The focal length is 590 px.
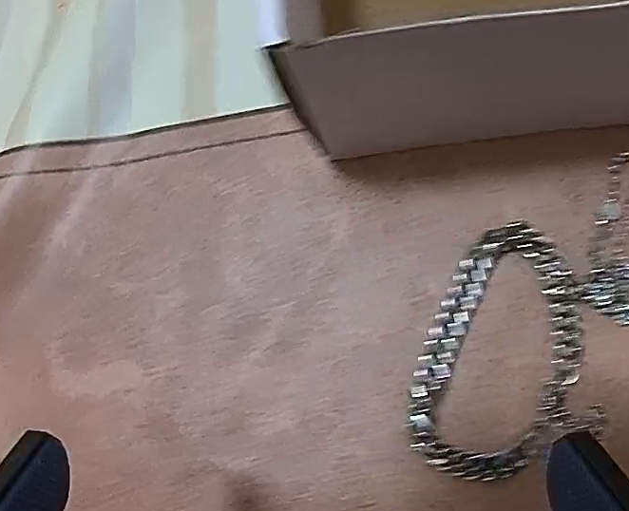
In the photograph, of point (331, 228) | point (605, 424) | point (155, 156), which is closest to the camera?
point (605, 424)

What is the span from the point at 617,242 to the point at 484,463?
0.082m

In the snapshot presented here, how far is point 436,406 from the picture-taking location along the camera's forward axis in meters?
0.171

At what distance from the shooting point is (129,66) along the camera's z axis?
0.226 metres

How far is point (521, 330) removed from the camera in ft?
0.563

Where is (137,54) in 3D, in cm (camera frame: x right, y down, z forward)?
(-7.4, -8.5, 22.7)

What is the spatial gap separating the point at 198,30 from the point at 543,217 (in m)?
0.153

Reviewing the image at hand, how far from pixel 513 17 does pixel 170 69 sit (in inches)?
5.75

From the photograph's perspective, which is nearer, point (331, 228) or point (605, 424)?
point (605, 424)

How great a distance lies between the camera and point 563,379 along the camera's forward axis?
16.5 cm

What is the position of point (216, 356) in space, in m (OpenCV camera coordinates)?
(-0.033, 0.033, 0.189)

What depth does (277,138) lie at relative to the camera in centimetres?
20.4

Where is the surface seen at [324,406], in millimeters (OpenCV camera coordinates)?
(3, 47, 178)

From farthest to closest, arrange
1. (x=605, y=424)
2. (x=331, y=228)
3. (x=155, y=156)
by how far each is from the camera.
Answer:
1. (x=155, y=156)
2. (x=331, y=228)
3. (x=605, y=424)

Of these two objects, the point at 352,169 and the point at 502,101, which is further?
the point at 352,169

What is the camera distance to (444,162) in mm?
190

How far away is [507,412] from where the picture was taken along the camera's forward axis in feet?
0.545

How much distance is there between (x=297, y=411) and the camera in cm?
17.9

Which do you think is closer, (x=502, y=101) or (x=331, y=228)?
(x=502, y=101)

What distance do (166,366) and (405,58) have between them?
125 millimetres

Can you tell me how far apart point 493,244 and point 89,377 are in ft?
0.482

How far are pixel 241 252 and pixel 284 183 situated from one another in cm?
2.8

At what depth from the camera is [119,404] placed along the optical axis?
7.54 inches
